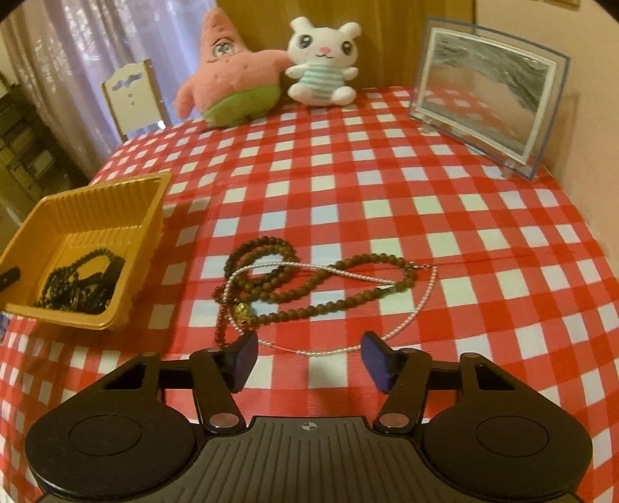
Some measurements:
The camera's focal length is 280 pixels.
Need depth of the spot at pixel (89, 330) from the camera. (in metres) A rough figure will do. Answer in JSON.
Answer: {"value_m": 0.26}
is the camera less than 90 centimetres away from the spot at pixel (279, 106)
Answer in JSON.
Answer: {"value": true}
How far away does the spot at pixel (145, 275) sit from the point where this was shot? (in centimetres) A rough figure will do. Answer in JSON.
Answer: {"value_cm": 29}
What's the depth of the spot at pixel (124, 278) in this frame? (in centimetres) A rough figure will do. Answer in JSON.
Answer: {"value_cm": 22}
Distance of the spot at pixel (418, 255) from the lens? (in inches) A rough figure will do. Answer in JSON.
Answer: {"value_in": 10}
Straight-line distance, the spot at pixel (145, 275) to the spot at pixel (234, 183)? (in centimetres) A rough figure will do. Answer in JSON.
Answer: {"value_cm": 17}
